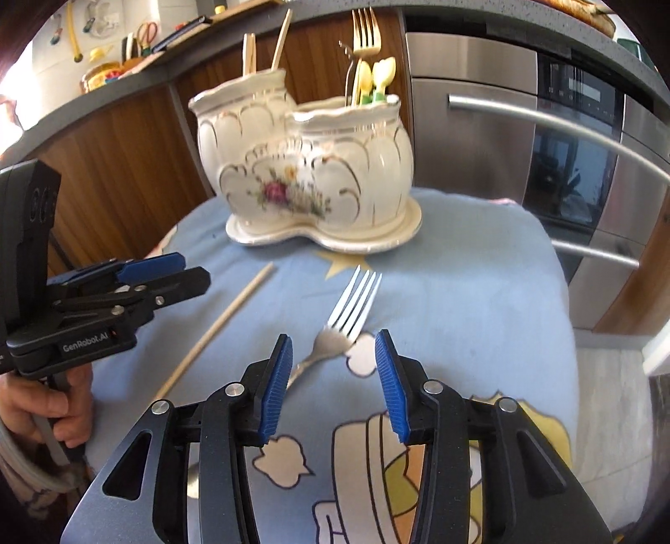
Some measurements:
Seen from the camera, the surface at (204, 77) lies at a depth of 0.34 m.
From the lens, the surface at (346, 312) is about 0.17 m away.
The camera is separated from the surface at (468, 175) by 0.36 m.
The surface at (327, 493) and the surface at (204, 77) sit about 0.61 m from each other.
